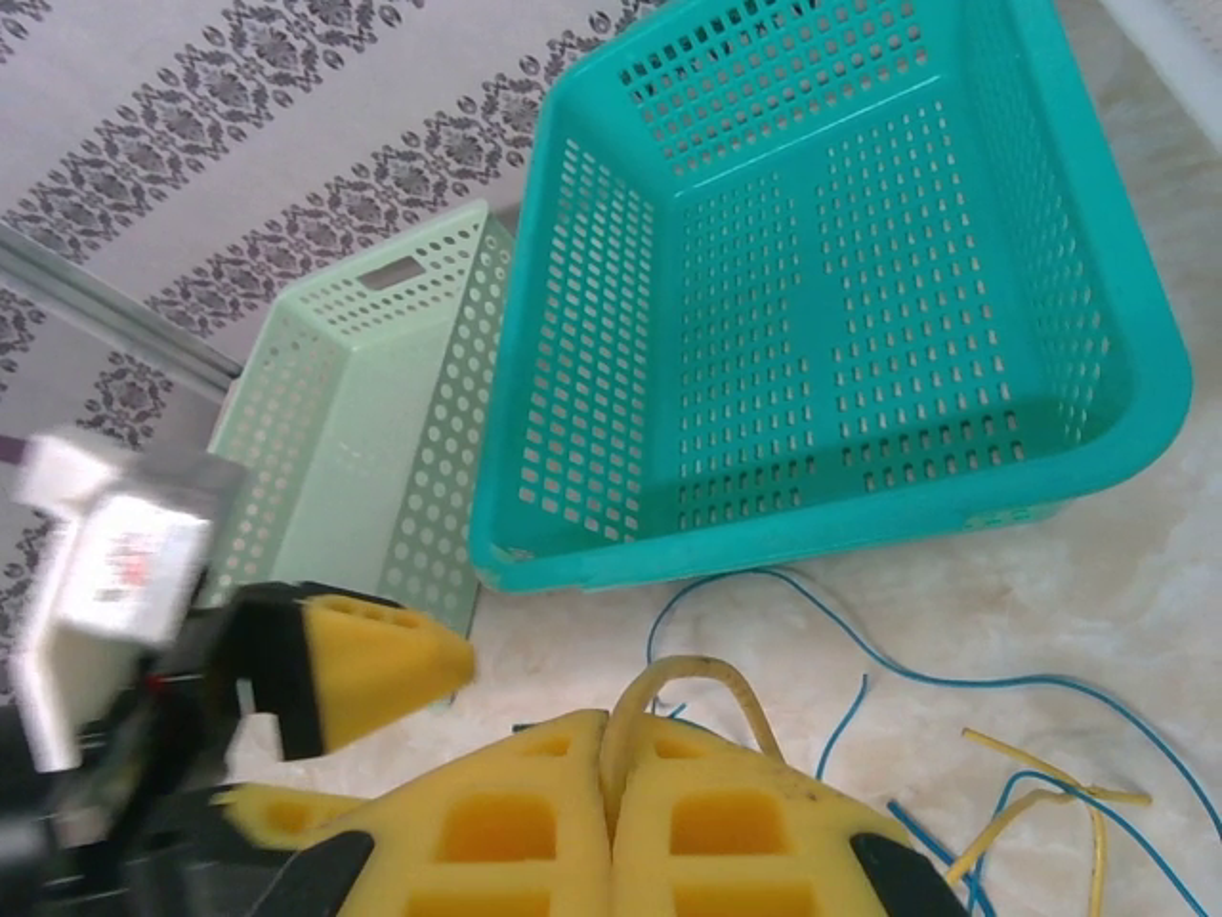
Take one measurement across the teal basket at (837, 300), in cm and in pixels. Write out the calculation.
Physical span ≈ 26.6 cm
Opposite edges: (506, 315), (1135, 218)
Span in the image = √((1135 - 506)² + (315 - 218)²) = 636 px
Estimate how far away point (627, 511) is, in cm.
39.5
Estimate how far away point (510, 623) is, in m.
0.44
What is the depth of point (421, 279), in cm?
58.3
